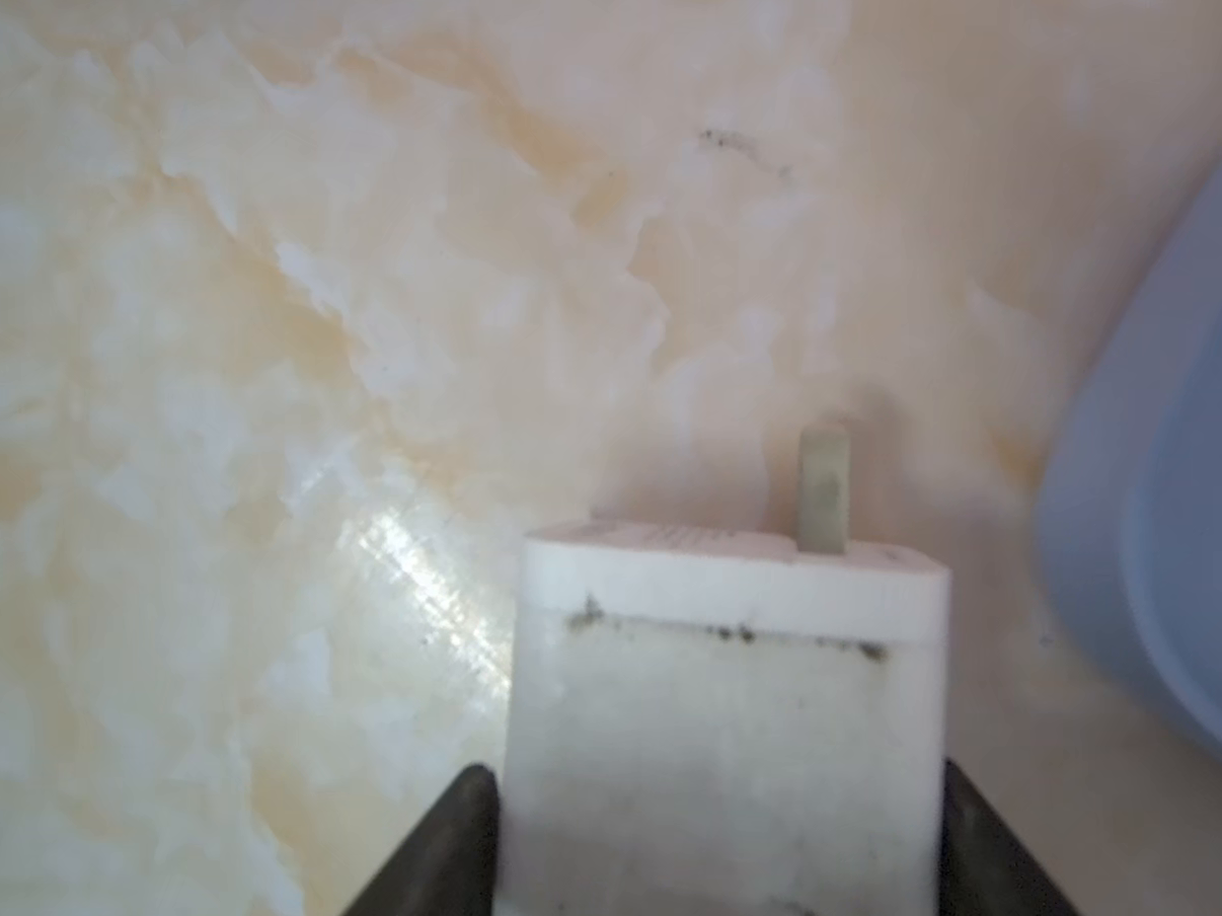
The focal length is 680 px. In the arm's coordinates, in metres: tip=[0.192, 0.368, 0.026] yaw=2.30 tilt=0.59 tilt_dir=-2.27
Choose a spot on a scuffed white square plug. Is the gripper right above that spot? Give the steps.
Scuffed white square plug: at (723, 755)
Going straight down, the gripper lands at: (703, 805)
Gap right in the image ~ 0.004 m
Gap up in the image ~ 0.012 m
Image right, in the arm's axes = (cos(yaw), sin(yaw)) = (cos(2.30), sin(2.30)) = (-0.666, 0.746)
Image up, in the arm's axes = (-sin(yaw), cos(yaw)) = (-0.746, -0.666)
Move = gap right * image right + gap up * image up = 0.004 * (-0.666, 0.746) + 0.012 * (-0.746, -0.666) = (-0.012, -0.005) m
New position = tip + move = (0.192, 0.368) + (-0.012, -0.005) = (0.180, 0.363) m
Distance to move = sqrt((-0.012)**2 + (-0.005)**2) = 0.013 m
Lined up (within 0.02 m)? 0.013 < 0.02, so yes
